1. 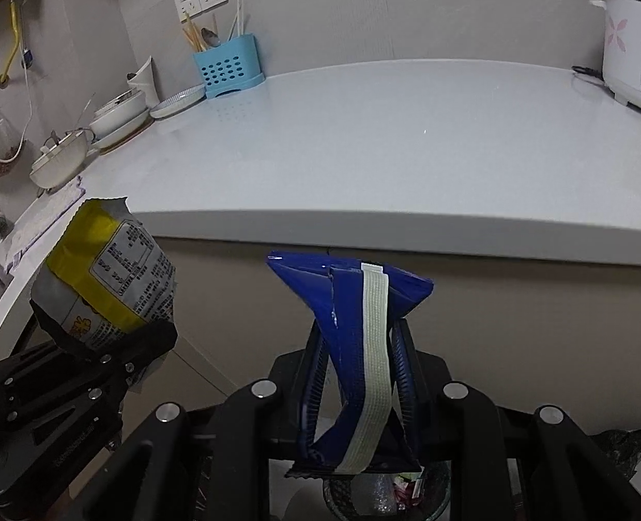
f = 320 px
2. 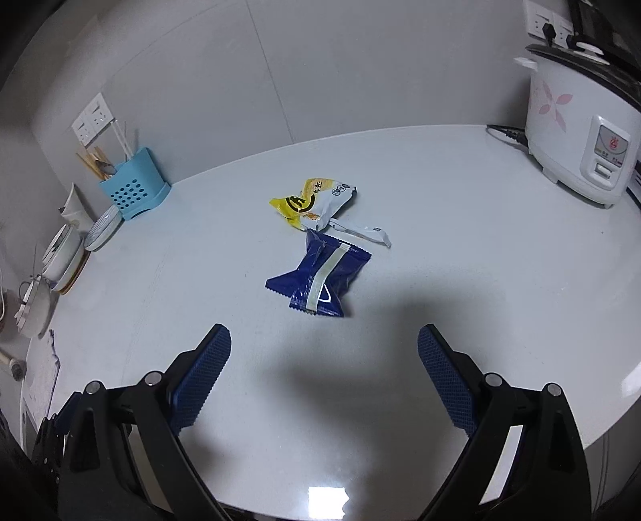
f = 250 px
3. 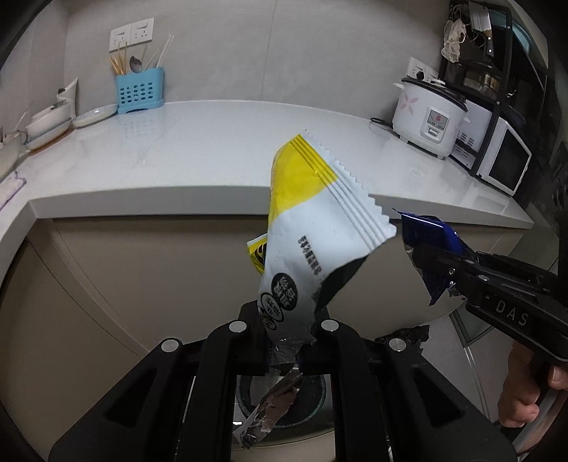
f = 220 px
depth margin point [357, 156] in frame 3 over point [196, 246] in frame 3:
50 mm.
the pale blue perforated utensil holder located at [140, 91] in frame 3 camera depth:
442 mm.
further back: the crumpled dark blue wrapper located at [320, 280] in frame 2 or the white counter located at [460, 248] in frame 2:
The white counter.
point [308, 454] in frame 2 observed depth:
141 mm.
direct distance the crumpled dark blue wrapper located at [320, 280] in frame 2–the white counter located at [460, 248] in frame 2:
145 mm.
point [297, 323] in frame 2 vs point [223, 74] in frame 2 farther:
Point [223, 74] in frame 2.
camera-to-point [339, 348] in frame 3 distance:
66 mm.
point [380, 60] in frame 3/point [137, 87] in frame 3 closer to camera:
Point [137, 87] in frame 3.
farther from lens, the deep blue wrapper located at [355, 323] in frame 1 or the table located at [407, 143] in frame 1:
The table.
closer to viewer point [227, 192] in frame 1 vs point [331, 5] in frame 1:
Point [227, 192] in frame 1.
